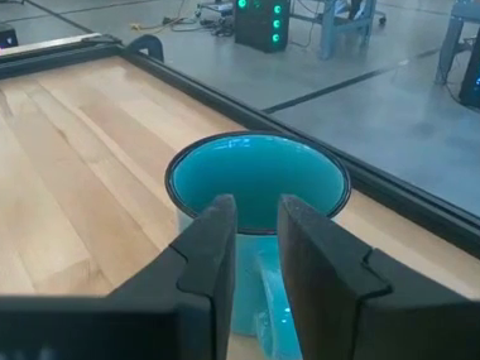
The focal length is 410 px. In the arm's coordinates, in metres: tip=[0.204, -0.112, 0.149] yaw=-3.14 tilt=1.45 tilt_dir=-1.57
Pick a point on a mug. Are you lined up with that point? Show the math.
Mug: at (258, 171)
Going straight down, the gripper lands: below the picture
Offset right in the picture ~ 0.020 m
Offset up in the picture ~ 0.167 m
Picture right, in the arm's axes = (cos(yaw), sin(yaw)) = (cos(-3.14), sin(-3.14)) = (-1.000, -0.002)
Picture up, in the arm's axes = (-sin(yaw), cos(yaw)) = (0.002, -1.000)
Move = offset right * picture right + offset up * picture up = 0.020 * (-1.000, -0.002) + 0.167 * (0.002, -1.000) = (-0.020, -0.167) m
Goal = tip + move = (0.204, -0.112) + (-0.020, -0.167) = (0.184, -0.279) m
Distance to move = sqrt((-0.020)**2 + (-0.167)**2) = 0.168 m
Lined up (within 0.02 m)? 0.168 >= 0.02, so no
